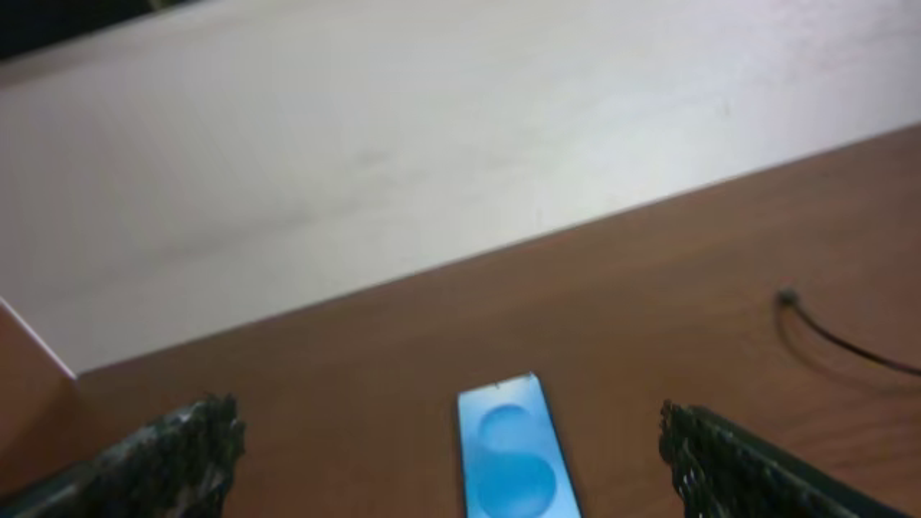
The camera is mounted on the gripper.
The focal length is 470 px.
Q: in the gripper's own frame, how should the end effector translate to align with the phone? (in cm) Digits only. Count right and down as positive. +3.9, +21.2
